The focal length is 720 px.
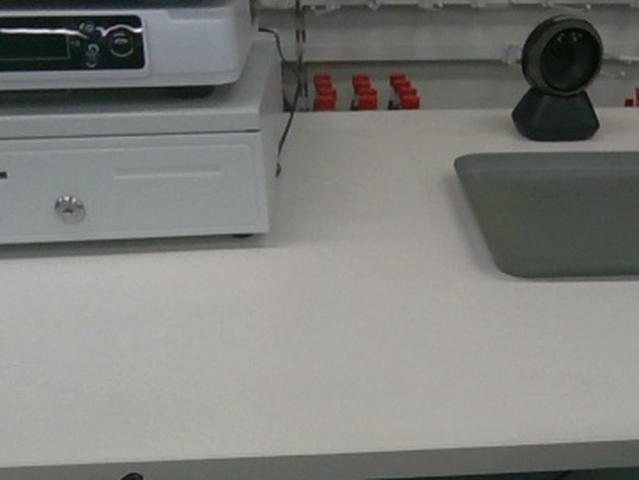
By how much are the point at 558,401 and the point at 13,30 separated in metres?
0.438

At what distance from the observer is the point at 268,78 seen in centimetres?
66.3

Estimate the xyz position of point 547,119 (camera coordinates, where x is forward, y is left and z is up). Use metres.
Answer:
(0.846, -0.269, 0.143)

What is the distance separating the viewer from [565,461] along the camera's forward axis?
353 mm

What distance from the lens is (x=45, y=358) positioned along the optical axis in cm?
45.0

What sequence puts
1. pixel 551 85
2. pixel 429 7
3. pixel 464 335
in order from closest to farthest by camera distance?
pixel 464 335 < pixel 551 85 < pixel 429 7

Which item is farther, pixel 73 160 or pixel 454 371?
pixel 73 160

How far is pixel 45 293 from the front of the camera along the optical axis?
20.85 inches

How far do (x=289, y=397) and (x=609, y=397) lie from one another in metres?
0.181

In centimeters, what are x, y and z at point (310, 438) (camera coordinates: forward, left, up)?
(36.4, 0.5, -10.3)

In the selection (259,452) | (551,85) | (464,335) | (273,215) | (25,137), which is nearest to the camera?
(259,452)

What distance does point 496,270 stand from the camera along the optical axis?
0.539 m

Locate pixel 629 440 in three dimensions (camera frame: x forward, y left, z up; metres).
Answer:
(0.349, -0.160, -0.103)

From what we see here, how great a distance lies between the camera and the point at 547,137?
2.794 feet

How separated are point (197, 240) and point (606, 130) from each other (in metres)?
0.563

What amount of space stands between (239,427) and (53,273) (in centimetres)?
25.1

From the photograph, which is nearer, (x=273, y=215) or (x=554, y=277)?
(x=554, y=277)

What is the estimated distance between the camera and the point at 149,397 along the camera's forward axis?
1.330 ft

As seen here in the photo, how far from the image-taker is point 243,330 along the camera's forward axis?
1.543 feet

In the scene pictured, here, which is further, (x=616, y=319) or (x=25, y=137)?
(x=25, y=137)

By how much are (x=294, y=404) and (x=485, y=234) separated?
0.849 ft

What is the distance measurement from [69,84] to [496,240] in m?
0.339

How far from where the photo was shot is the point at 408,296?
19.86 inches
